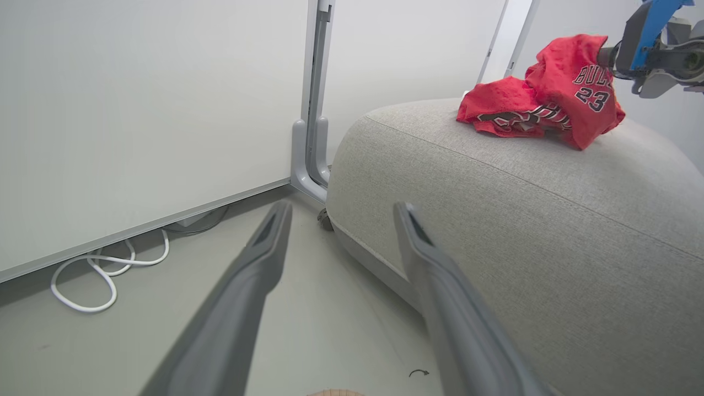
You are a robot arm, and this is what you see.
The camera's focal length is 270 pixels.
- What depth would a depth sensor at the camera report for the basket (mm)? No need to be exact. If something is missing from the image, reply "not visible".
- not visible
- how far away is the spot at pixel <366, 245> from the camera in this shot
In mm, please. No need to be exact.
- 487 mm
- Locate the grey seat with one point. If something is missing from the image, reply "not visible".
- <522, 220>
- Can the camera see the grey post right now? True or false?
- True
